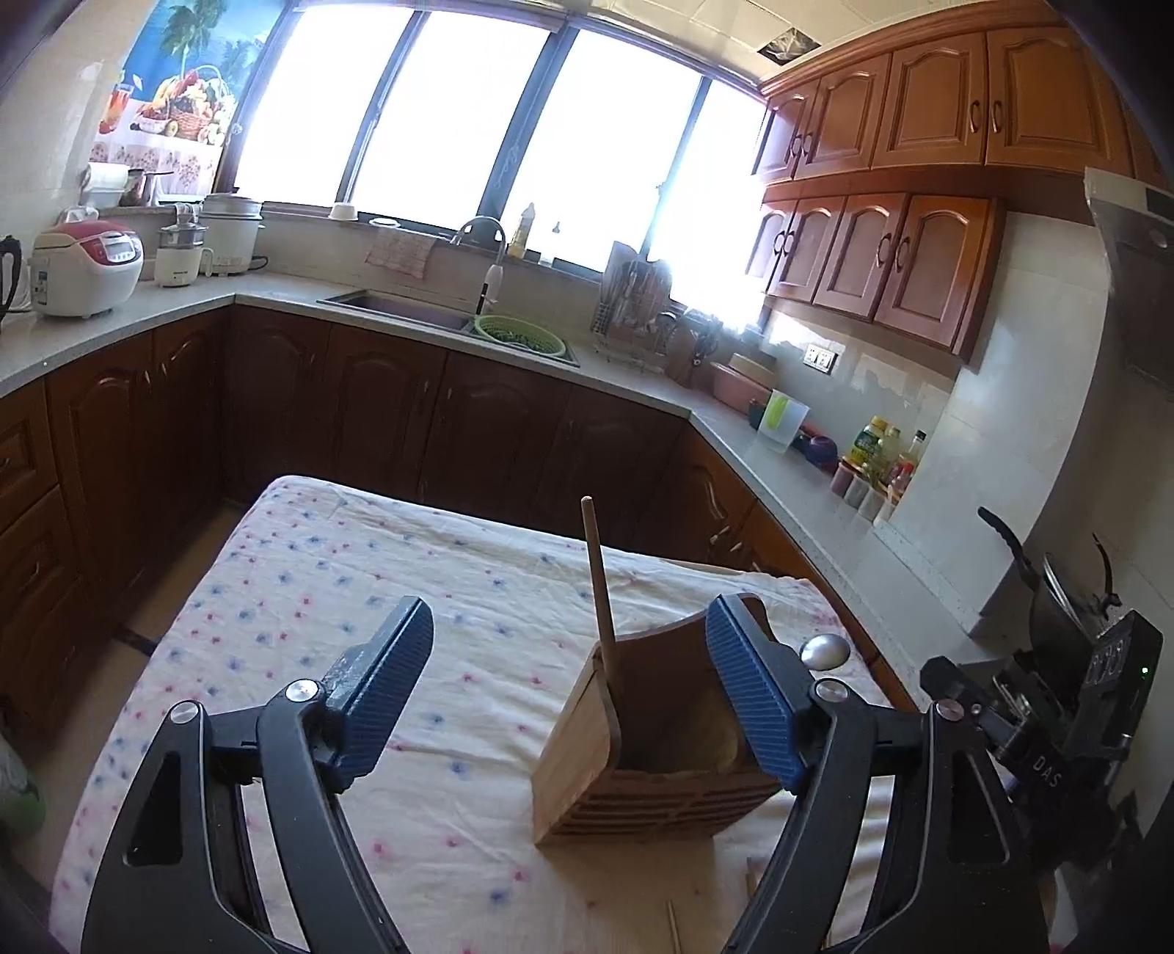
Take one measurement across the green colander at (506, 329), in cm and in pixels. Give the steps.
Physical span ~ 30.8 cm
Opposite edges: (474, 321), (565, 346)
Span in the image = sqrt((565 - 474)**2 + (346 - 321)**2) = 94 px
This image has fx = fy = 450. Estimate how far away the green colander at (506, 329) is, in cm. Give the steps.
Distance from the camera = focal length * physical span / span in the image = 450 * 30.8 / 94 = 147.4 cm
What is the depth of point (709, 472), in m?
1.12
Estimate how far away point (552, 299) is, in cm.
161.9
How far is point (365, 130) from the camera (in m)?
1.36
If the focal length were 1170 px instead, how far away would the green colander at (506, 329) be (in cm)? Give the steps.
Distance from the camera = focal length * physical span / span in the image = 1170 * 30.8 / 94 = 383.4 cm
